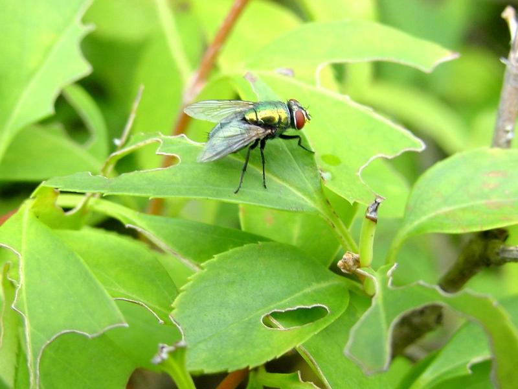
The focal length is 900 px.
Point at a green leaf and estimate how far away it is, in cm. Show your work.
Pixel: (215, 178)
Opposite edges: (48, 180), (318, 178)
Apparent size = sqrt((318 - 48)^2 + (180 - 178)^2) = 270 px
True size ≈ 1.9 cm
Depth = focal length * true size / apparent size = 900 * 1.9 / 270 = 6.3 cm
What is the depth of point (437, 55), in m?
0.080
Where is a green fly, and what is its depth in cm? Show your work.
Pixel: (247, 126)
Opposite edges: (189, 115), (309, 119)
Apparent size = sqrt((309 - 189)^2 + (119 - 115)^2) = 120 px
True size ≈ 1.0 cm
Depth = focal length * true size / apparent size = 900 * 1.0 / 120 = 7.5 cm
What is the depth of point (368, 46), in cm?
8.0
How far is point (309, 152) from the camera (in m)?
0.066
